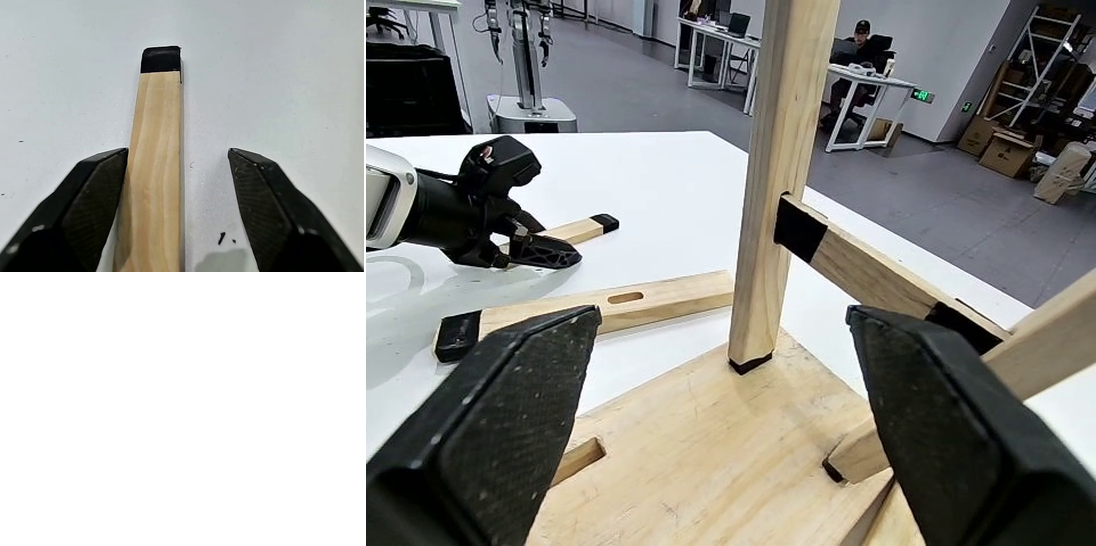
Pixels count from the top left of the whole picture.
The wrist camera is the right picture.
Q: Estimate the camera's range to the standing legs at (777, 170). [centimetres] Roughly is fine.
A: 19
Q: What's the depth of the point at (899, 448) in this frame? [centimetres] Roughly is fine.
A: 7
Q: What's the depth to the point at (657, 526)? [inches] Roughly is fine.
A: 7
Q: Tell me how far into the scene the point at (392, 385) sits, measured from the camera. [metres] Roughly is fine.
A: 0.24
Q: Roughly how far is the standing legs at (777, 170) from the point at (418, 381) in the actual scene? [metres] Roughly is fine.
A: 0.28
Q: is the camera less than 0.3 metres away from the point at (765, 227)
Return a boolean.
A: true
